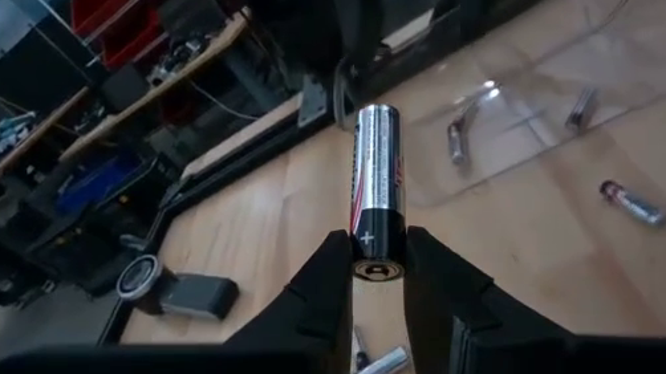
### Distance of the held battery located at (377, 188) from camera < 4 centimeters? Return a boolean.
False

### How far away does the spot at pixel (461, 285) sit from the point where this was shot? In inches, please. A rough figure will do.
3 inches

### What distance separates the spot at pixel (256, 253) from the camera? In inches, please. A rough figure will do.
19 inches

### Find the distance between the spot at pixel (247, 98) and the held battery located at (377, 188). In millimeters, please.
3022 millimeters

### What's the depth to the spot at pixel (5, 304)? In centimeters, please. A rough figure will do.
359 centimeters

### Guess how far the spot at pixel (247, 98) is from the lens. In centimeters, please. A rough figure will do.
300 centimeters

